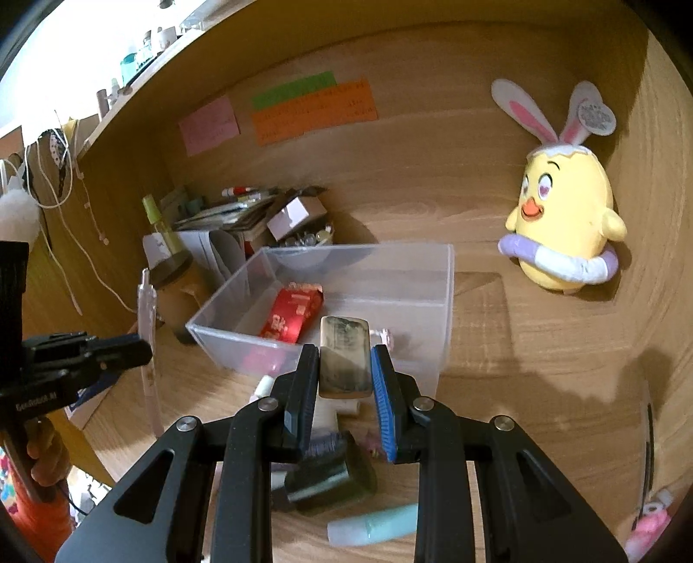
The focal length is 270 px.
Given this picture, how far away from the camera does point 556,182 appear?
194mm

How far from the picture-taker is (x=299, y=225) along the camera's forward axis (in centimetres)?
39.8

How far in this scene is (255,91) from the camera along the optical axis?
337mm

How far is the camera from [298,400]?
0.264 feet

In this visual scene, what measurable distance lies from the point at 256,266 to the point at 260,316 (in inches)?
2.73

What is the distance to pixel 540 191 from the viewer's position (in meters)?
0.218

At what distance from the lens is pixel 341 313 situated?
333 mm

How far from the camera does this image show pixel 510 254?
26.6cm

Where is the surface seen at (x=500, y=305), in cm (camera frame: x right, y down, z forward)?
(18.7, 2.1, 27.6)

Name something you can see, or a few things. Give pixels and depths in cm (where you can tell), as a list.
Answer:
- red packet (292, 314): 32.1 cm
- mint tube (372, 526)
- dark green bottle (329, 476): 13.8 cm
- worn tan eraser block (345, 355): 11.9 cm
- yellow chick plush (562, 225): 19.8 cm

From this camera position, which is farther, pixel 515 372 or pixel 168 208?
pixel 168 208

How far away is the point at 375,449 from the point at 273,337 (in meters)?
0.180

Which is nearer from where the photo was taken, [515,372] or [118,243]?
[515,372]

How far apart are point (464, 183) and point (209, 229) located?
0.377m

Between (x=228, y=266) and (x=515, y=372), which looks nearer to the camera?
(x=515, y=372)

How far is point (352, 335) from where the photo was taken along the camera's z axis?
0.128 meters

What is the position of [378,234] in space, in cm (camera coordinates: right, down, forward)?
(6.2, -8.9, 44.0)

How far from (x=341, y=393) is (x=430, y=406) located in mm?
44
